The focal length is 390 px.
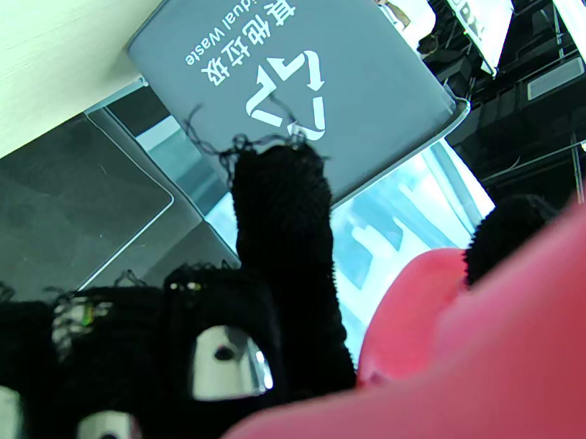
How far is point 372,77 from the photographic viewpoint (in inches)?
13.77

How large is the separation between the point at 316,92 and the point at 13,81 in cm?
24.1

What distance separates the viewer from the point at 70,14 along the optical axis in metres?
0.242

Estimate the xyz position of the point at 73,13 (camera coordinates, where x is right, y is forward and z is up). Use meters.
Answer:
(-0.147, 0.246, 0.139)

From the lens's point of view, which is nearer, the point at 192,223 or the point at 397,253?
the point at 192,223

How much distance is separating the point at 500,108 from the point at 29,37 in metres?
4.326

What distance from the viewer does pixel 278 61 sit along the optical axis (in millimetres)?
351

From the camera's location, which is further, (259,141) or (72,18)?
(259,141)

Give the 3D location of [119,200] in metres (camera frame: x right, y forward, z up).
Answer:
(-0.224, 0.483, 0.024)

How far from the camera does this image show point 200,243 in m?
0.532

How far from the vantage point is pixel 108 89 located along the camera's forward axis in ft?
1.390

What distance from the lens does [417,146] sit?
359mm

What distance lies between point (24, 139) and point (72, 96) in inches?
2.47

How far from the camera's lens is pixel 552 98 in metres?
3.741

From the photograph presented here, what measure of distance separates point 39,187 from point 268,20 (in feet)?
1.035

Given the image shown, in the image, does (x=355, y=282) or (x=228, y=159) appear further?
(x=355, y=282)

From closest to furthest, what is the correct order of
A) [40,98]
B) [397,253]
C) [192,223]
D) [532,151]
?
1. [40,98]
2. [192,223]
3. [397,253]
4. [532,151]

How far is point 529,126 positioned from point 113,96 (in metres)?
4.128

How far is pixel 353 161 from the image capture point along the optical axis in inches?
14.67

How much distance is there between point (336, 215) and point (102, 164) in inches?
17.06

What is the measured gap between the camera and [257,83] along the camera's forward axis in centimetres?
35.9

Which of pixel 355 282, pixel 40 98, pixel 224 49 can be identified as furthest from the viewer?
pixel 355 282

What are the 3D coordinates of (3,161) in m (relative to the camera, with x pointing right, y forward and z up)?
(-0.330, 0.406, 0.067)
